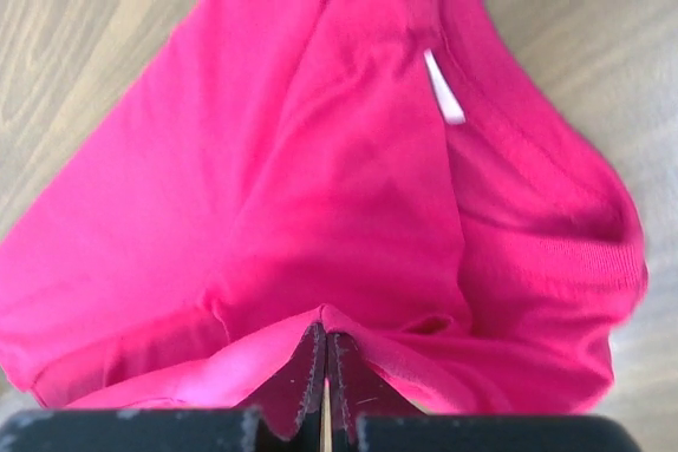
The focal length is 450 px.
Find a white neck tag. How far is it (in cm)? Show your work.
Location: (444, 87)
Endpoints: (424, 55), (458, 124)
Apparent size = √((458 - 424)² + (124 - 55)²) = 77 px
Real size ≈ 3.0 cm
Distance = focal length · real size / apparent size = 450 · 3.0 / 77 = 17.5 cm
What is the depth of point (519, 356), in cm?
20.1
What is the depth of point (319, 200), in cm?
22.1
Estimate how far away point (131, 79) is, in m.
0.267
